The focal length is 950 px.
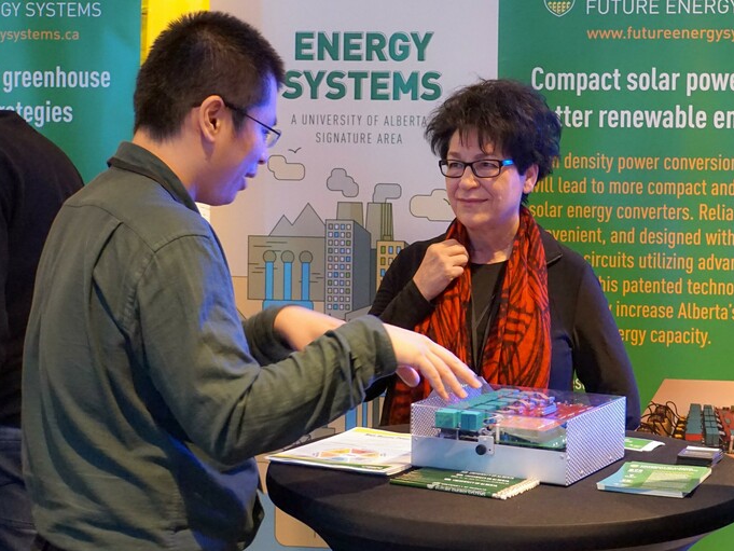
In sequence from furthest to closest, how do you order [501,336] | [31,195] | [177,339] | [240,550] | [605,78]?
[605,78]
[501,336]
[31,195]
[240,550]
[177,339]

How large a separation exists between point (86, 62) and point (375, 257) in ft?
4.15

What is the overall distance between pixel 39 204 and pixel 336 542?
3.34 feet

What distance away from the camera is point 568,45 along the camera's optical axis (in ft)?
10.4

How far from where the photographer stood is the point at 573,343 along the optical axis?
265 cm

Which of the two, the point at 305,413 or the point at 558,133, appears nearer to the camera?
the point at 305,413

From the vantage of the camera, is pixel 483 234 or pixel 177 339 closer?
pixel 177 339

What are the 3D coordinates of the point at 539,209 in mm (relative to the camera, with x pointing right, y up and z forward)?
(577, 220, 3183)

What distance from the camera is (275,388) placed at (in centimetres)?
133

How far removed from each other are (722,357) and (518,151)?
106 centimetres

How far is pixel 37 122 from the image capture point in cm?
348

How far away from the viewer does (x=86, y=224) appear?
1412 millimetres

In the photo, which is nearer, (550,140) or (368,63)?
(550,140)

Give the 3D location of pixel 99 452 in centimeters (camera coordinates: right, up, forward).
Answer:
(-40, -26, 141)

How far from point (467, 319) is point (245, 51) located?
128 centimetres

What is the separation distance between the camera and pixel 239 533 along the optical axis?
155 centimetres

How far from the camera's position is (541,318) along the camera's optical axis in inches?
101

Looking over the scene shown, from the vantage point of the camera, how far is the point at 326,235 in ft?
10.8

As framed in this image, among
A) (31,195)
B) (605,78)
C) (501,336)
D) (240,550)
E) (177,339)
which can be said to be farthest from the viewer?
(605,78)

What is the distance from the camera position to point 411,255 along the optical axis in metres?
2.82

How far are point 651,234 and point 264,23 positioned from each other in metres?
1.49

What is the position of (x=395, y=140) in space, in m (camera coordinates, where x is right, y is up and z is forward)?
(0.10, 0.46, 3.25)

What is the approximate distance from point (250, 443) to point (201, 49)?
0.63 meters
